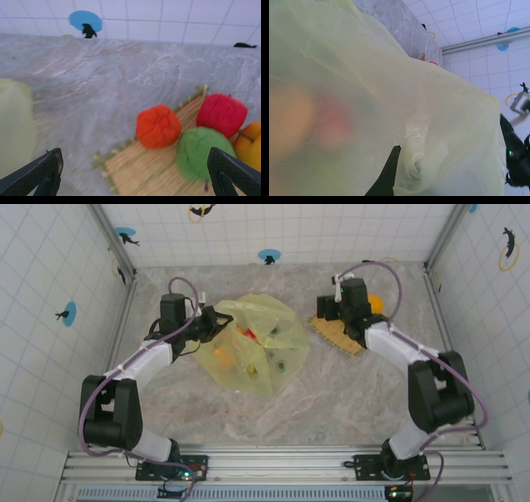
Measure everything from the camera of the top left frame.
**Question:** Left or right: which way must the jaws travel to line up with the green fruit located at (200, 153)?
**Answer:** right

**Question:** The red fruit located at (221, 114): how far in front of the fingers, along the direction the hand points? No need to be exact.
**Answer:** 11 cm

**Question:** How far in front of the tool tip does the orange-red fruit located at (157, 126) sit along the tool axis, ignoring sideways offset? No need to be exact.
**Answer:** 10 cm

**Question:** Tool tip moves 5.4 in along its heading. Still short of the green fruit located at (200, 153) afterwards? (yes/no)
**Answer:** no

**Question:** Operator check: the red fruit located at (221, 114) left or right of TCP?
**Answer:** right

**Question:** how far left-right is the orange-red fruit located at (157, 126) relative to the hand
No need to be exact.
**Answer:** right by 3 cm

